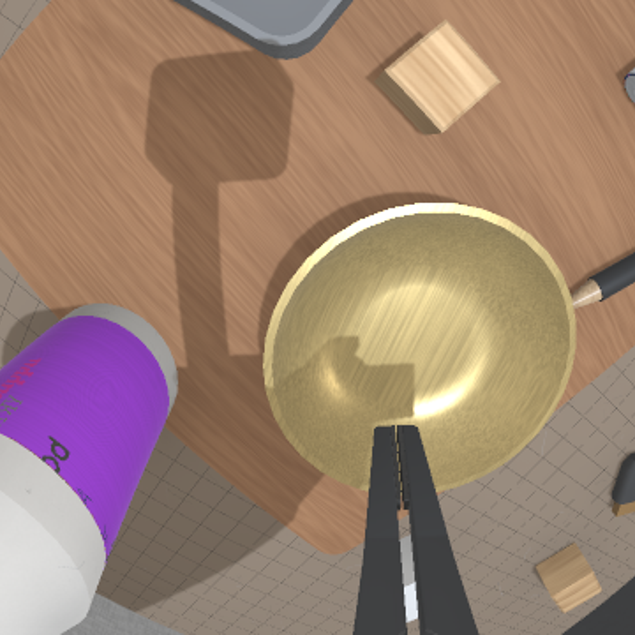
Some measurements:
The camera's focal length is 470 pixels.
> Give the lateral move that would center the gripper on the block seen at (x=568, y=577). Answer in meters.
Estimate: 0.113 m right.
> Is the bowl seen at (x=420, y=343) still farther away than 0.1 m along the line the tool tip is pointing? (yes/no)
No
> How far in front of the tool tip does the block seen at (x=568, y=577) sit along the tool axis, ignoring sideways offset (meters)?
Around 0.025 m to go.
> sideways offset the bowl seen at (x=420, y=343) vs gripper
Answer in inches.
Estimate: 0.6 in right.
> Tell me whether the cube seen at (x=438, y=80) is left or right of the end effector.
right
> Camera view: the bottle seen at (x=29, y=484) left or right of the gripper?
Left, I think.
